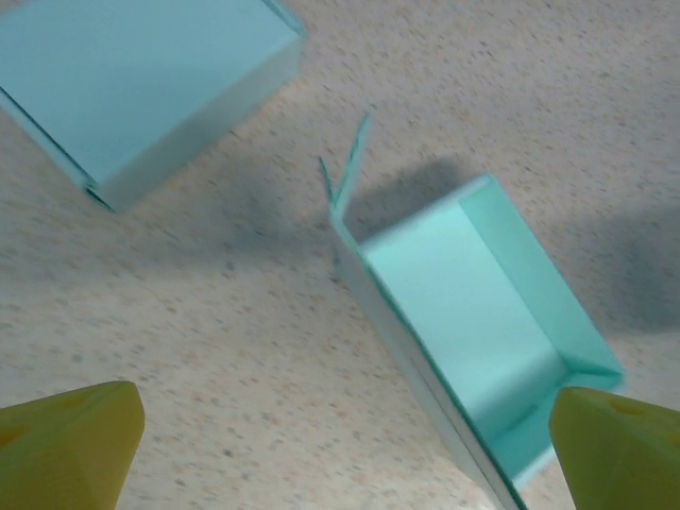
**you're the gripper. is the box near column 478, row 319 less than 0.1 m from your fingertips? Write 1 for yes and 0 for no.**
0

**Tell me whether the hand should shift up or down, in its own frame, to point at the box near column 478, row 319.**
down

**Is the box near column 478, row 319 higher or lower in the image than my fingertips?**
higher

